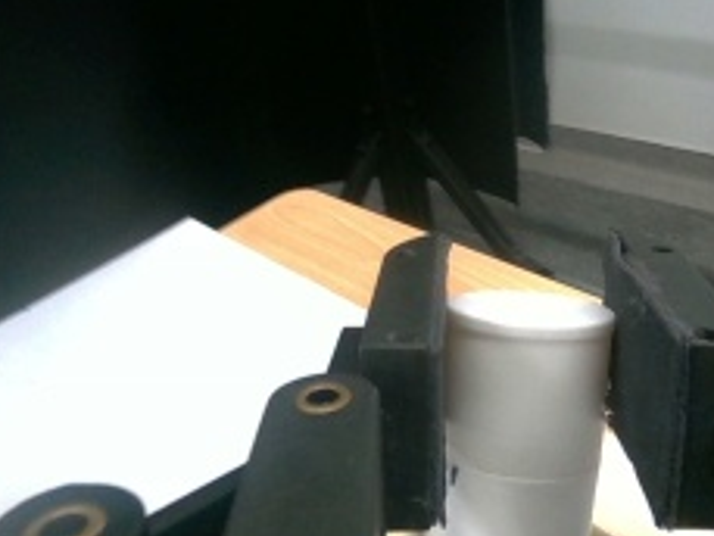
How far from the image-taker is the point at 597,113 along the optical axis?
1.697 meters

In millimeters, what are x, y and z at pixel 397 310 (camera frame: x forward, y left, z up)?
(86, -5, -5)

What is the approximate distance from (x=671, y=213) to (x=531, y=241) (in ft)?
1.102

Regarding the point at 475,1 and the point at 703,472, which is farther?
the point at 475,1

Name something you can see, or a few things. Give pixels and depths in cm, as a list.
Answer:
- white tube [525, 409]: 8.8 cm

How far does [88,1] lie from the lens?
2.840ft

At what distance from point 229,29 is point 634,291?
41.02 inches

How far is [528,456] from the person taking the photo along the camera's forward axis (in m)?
0.090

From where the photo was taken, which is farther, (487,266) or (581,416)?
(487,266)

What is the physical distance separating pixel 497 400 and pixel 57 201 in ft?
2.997

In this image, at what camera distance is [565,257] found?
1441 millimetres

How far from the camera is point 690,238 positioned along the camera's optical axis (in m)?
1.394

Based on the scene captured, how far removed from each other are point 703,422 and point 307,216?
47.9 cm

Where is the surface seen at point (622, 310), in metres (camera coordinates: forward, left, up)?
(0.089, -0.036, -0.006)

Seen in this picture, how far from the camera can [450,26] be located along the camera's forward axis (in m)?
1.263

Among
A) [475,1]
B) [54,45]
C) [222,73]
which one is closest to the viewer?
[54,45]

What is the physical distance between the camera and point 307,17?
1.151m

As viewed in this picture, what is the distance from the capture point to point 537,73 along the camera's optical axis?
1.740 meters
